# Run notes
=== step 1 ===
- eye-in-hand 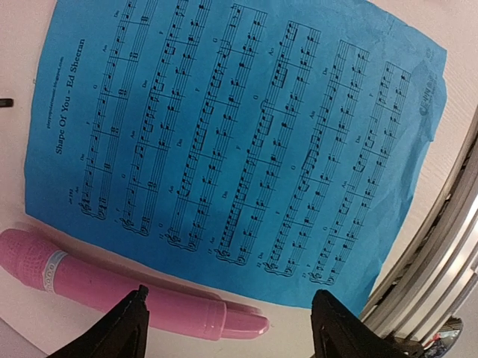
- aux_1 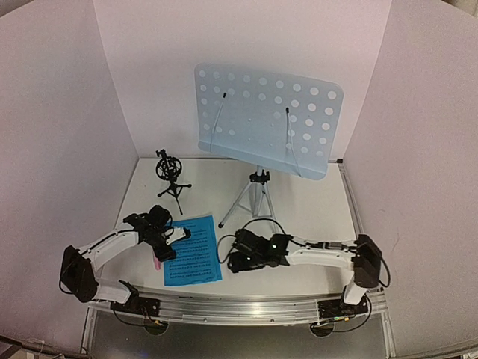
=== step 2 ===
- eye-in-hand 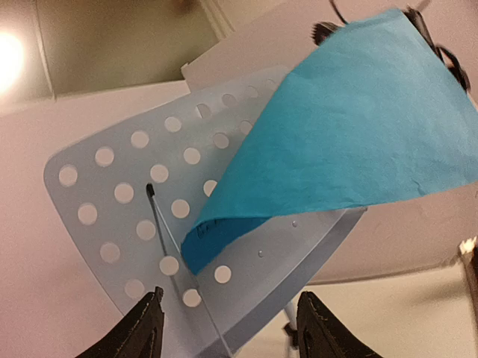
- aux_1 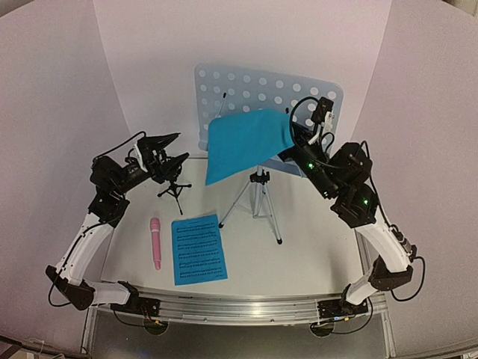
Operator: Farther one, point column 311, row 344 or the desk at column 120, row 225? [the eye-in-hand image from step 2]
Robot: The desk at column 120, row 225.
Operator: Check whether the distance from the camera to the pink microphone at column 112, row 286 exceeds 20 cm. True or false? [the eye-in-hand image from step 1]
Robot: False.
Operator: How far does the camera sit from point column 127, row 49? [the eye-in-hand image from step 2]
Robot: 79.5 cm.
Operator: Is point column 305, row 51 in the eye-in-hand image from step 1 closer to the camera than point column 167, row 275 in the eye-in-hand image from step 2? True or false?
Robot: True.
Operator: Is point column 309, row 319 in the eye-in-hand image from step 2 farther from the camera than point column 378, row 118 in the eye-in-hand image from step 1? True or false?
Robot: False.
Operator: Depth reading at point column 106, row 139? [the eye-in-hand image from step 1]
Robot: 15.9 cm.
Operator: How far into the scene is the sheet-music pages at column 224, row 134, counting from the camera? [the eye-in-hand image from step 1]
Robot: 15.5 cm.
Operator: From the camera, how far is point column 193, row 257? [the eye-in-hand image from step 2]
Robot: 24.5 cm.
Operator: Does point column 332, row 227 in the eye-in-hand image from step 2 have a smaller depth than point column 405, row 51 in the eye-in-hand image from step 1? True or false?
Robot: False.
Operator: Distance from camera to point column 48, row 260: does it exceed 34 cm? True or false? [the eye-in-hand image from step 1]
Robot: False.
